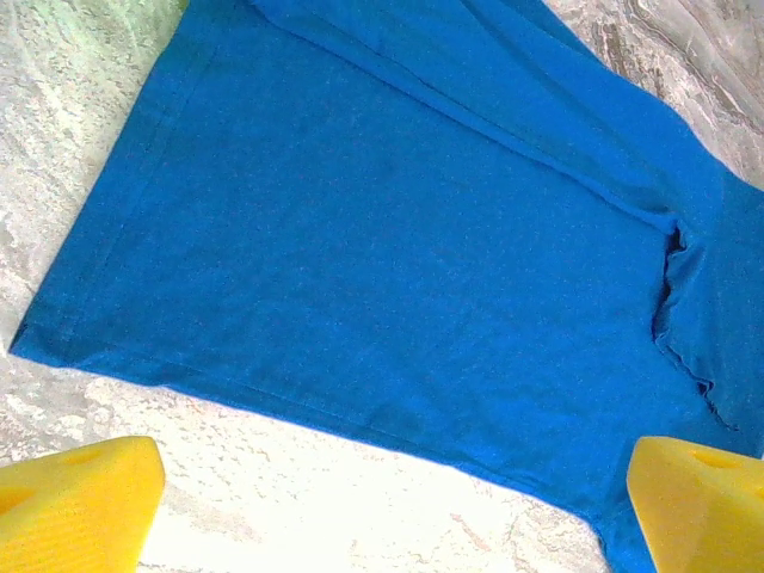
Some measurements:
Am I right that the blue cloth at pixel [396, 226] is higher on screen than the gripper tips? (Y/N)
Y
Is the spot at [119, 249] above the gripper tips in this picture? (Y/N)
Y
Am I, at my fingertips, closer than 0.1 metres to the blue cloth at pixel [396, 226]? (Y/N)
N
